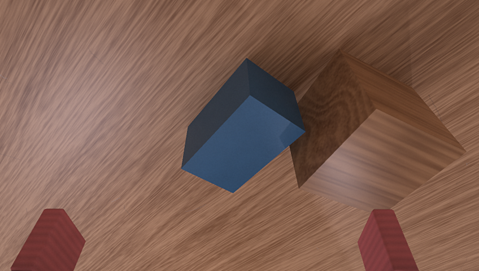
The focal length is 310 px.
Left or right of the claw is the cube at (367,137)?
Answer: right
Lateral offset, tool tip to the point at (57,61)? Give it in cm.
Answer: Close to 8.1 centimeters to the left.
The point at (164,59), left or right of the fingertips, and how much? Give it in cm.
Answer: About 3.0 centimeters to the left, I think.
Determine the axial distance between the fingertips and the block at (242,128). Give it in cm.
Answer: The block at (242,128): 4.2 centimeters.
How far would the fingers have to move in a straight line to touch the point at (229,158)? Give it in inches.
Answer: Roughly 1.6 inches.
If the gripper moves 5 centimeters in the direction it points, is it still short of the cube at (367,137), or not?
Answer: No
